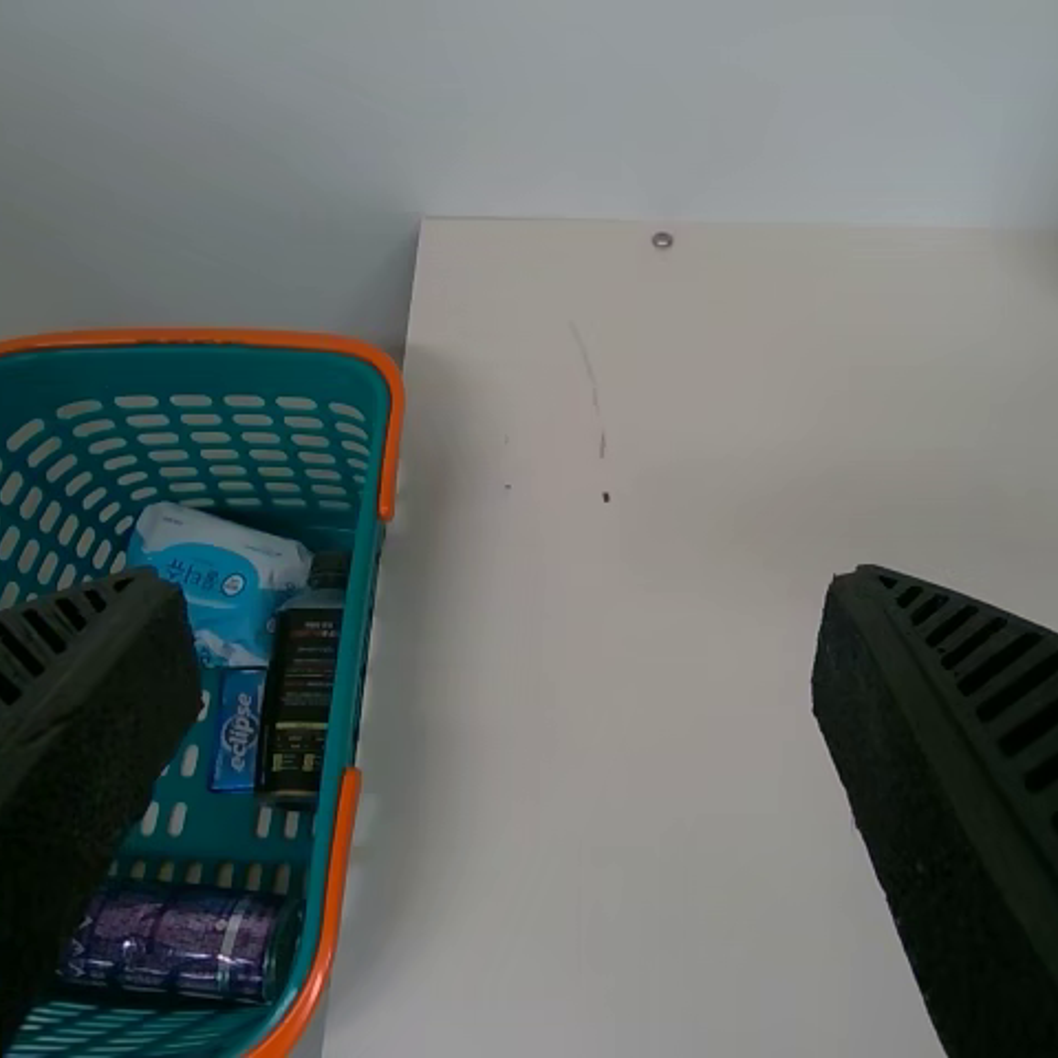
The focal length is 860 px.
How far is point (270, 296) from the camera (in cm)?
68.0
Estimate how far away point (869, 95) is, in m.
0.519
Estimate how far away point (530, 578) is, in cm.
48.1
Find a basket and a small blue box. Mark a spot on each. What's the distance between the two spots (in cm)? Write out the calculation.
Basket: at (20, 463), depth ≈ 52.2 cm
Small blue box: at (241, 695), depth ≈ 56.9 cm
Offset in the image plane ≈ 19.2 cm
Depth offset = 56.9 − 52.2 = 4.7 cm
Straight-line distance = √(offset in the image plane² + depth offset²) = √(19.2² + 4.7²) = 19.8 cm
